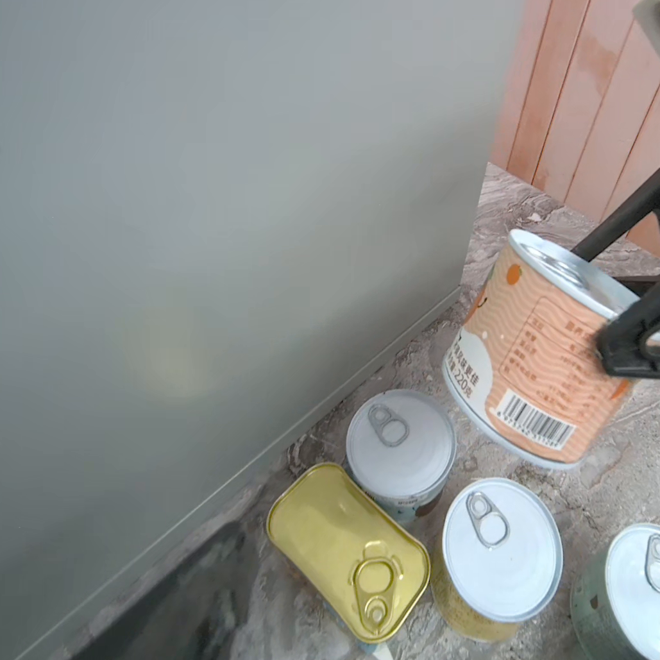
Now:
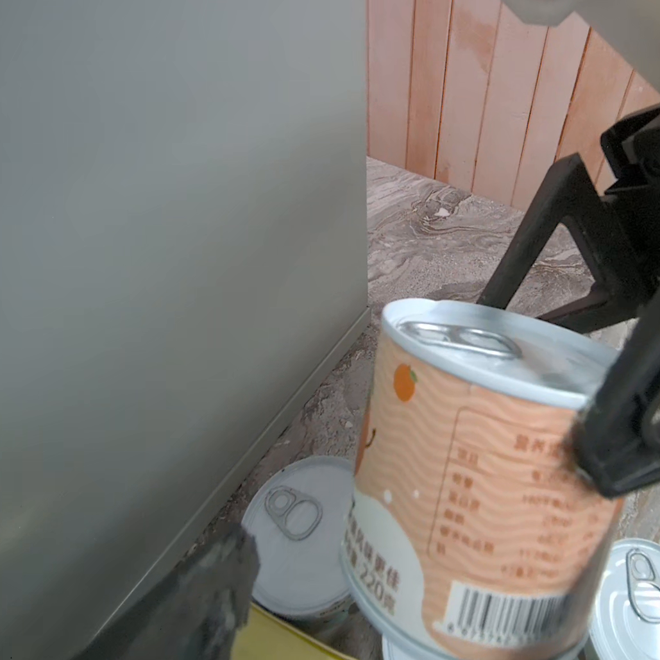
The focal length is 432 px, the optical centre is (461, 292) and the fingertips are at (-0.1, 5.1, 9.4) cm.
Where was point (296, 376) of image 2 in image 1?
[395, 324]
